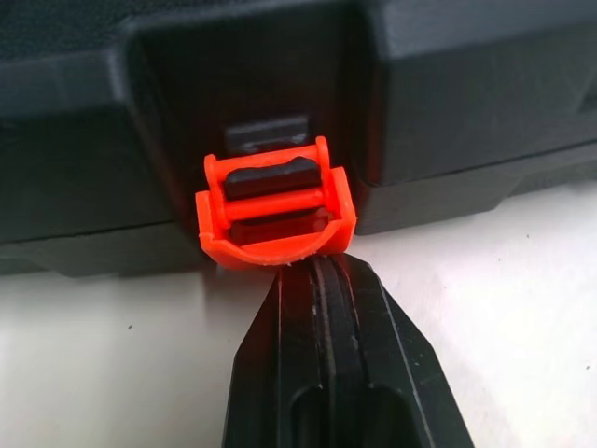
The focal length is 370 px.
depth of the spot at pixel (548,411): 8.5 cm
more remote of the spot at pixel (213,314) and the spot at pixel (331,82): the spot at pixel (213,314)
viewer distance to the spot at pixel (270,200): 7.1 cm
the spot at pixel (443,183) minus the spot at pixel (494,53) depth: 2.4 cm
the spot at pixel (478,172) depth (from camera): 7.4 cm
